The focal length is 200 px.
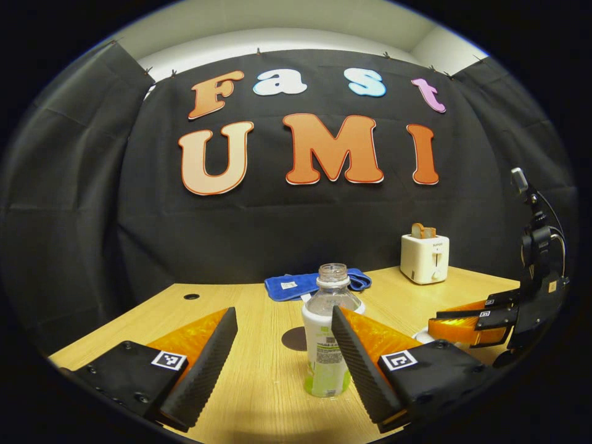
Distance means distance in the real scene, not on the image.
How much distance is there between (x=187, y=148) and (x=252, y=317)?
2.422 feet

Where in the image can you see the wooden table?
(259, 382)

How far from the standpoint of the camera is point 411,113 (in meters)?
0.65

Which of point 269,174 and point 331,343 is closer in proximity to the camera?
point 331,343

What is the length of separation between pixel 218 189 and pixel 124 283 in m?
0.65

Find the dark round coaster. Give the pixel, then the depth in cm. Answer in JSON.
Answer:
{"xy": [293, 338], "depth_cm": 33.1}

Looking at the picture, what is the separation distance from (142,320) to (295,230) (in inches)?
22.95

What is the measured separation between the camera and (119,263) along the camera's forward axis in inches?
22.72

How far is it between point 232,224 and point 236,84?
2.554ft

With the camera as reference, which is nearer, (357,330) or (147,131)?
(357,330)

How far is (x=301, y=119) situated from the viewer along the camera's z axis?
66.5 centimetres

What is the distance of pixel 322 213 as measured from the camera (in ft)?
2.21

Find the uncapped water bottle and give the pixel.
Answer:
(325,336)

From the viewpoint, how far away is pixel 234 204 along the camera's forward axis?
658 millimetres

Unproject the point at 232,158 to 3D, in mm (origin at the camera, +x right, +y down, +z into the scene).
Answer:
(-228, -265, 663)

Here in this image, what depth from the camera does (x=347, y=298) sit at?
0.17 meters

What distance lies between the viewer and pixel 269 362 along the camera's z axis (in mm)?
254

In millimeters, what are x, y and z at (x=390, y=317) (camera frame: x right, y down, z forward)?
(222, 249, 369)

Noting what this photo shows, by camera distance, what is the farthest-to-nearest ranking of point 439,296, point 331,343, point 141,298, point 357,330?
point 141,298 → point 439,296 → point 331,343 → point 357,330

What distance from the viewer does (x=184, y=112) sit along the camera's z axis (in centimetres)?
69.3
